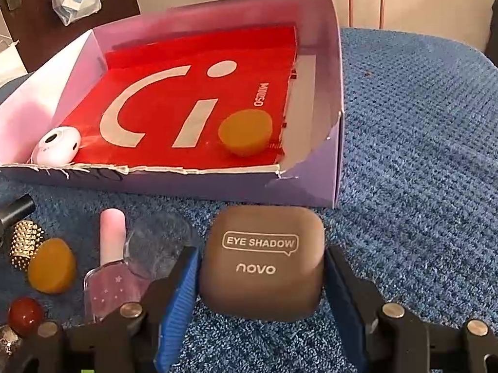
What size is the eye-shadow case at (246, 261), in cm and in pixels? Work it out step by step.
Actual size ≈ 4.7 cm
Edges: (202, 259), (324, 266)
Size in pixels = sqrt((324 - 202)^2 + (266 - 259)^2) = 122 px
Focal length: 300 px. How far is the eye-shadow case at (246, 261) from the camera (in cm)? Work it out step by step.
Distance = focal length * actual size / size in pixels = 300 * 4.7 / 122 = 11.6 cm
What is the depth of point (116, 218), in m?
0.170
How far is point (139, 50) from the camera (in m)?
0.333
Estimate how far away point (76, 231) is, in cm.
18.3
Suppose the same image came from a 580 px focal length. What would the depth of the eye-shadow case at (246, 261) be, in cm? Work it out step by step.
Distance = focal length * actual size / size in pixels = 580 * 4.7 / 122 = 22.3 cm
